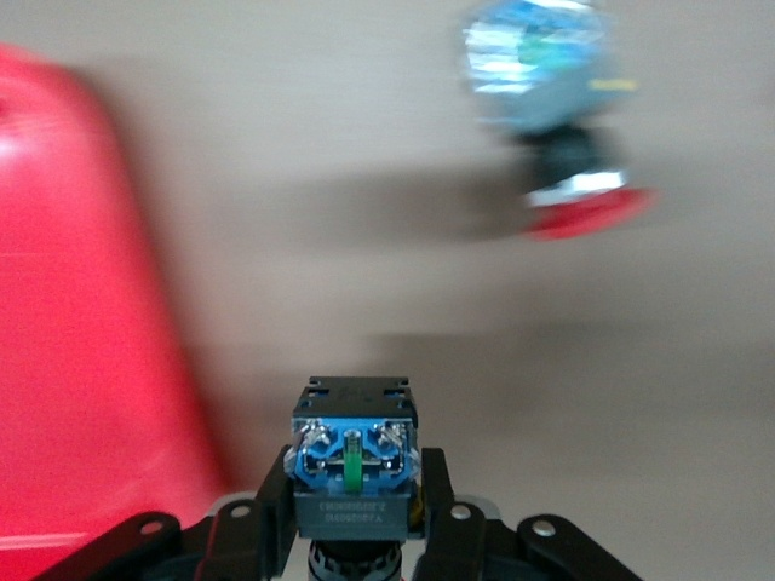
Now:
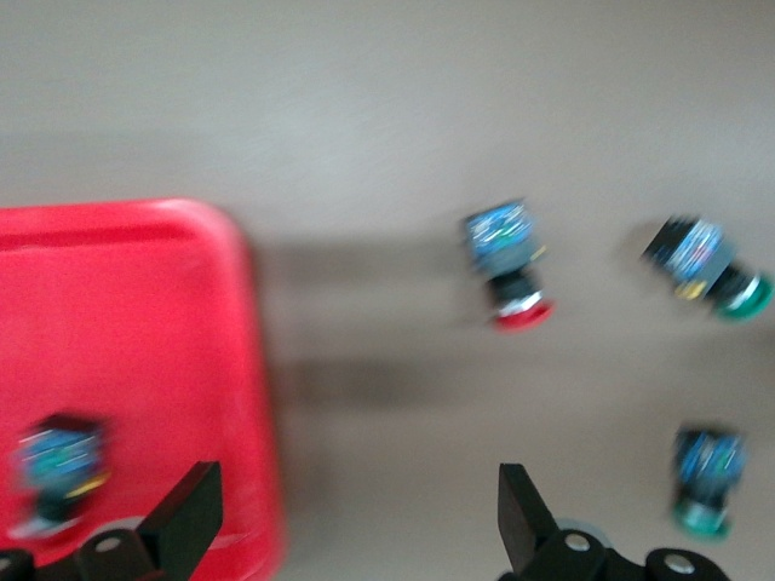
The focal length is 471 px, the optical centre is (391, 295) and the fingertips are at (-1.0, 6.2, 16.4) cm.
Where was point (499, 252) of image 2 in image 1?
[533, 91]
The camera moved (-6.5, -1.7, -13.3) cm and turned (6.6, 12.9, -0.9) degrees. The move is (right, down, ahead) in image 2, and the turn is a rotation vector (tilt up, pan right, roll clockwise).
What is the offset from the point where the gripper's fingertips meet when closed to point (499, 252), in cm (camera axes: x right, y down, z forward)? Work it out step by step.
Match in image 1: (533, 91)
Lens distortion: small
With the camera's turn undone = (533, 91) rotated by (-6.6, -12.9, 0.9) degrees = (422, 161)
Disparity in y = 161 − 252 = -91 px
Pixels from centre = 161 − 295 = -134 px
Depth = (focal length × move down − pixels from centre × move ahead) ÷ disparity = (471 × (-1.7) − (-134) × (-13.3)) ÷ (-91) = (-800.7 − 1782.2) ÷ (-91) = -2582.9 ÷ (-91) = 28.4 cm
Right of the camera = (x − centre x) × depth ÷ focal length = (499 − 391) × 28.4 ÷ 471 = 6.5 cm
Down from the camera = (y − centre y) × depth ÷ focal length = (252 − 295) × 28.4 ÷ 471 = -2.6 cm
From the fingertips = (right, down, depth) − fingertips = (6.5, -2.6, 28.4) − (-1.0, 6.2, 16.4) = (7.5, -8.8, 12.0) cm
Would the fingertips close on that exact spot? no
